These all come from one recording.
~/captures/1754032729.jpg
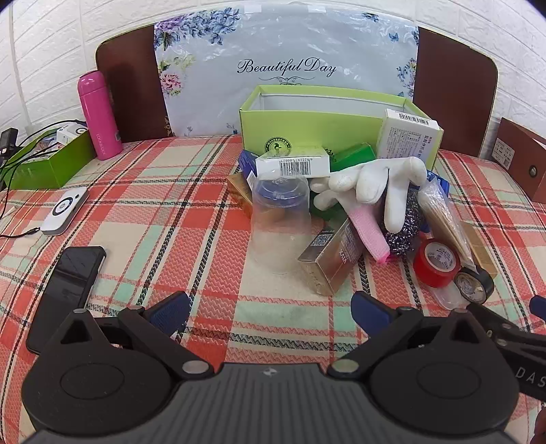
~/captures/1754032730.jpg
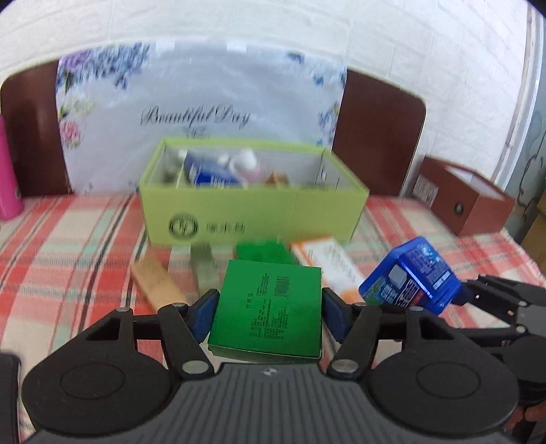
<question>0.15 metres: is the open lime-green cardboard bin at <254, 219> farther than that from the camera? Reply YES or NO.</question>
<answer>YES</answer>
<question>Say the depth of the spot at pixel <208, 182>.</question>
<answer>The camera is 0.259 metres from the spot at pixel <208, 182>.</answer>
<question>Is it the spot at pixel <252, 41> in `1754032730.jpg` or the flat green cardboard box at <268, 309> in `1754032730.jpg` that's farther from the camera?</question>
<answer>The spot at pixel <252, 41> in `1754032730.jpg` is the farther one.</answer>
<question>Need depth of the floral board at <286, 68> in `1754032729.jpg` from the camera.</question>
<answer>Depth: 0.376 metres.</answer>
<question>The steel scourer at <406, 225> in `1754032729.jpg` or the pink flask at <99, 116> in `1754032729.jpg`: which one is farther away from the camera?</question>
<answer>The more distant is the pink flask.</answer>
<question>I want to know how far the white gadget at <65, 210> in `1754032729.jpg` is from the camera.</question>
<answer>Maybe 0.285 metres.</answer>
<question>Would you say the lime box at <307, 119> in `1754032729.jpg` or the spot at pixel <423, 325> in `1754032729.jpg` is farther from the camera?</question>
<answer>That's the lime box at <307, 119> in `1754032729.jpg`.</answer>
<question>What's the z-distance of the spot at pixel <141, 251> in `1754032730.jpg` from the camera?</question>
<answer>0.285 metres, roughly.</answer>
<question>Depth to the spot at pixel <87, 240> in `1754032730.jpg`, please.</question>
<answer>About 0.278 metres.</answer>
